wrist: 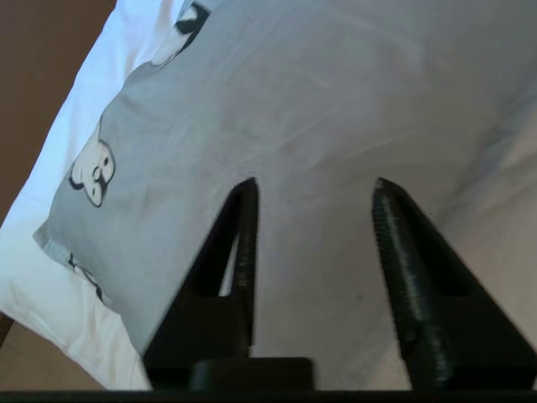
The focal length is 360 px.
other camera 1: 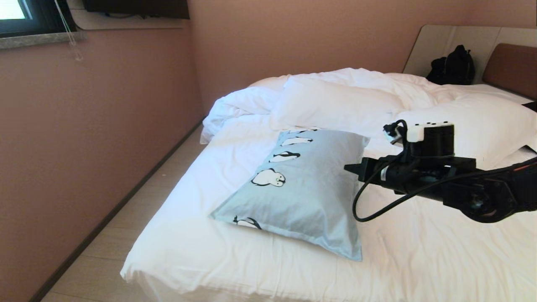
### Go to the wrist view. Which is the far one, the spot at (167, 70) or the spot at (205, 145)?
The spot at (167, 70).

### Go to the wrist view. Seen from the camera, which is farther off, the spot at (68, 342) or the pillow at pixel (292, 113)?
The spot at (68, 342).

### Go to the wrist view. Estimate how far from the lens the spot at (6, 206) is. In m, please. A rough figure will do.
1.23 m.

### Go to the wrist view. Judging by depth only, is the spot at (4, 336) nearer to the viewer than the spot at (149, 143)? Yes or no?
No.

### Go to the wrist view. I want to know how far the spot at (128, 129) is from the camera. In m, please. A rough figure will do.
0.24 m.

